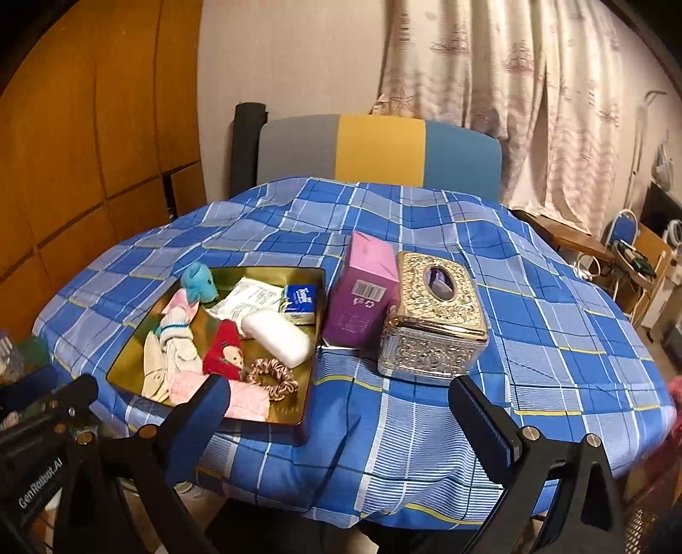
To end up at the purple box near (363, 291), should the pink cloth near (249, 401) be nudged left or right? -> right
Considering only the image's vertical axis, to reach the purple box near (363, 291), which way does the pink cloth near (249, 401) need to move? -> up
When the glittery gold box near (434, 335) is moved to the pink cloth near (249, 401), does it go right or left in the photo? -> left
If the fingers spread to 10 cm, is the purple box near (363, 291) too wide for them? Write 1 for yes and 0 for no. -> 0
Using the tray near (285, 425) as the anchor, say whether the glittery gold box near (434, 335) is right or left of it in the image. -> right
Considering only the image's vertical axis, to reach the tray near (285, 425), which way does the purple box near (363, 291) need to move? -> down
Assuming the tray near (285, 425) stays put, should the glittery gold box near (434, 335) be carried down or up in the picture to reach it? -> down
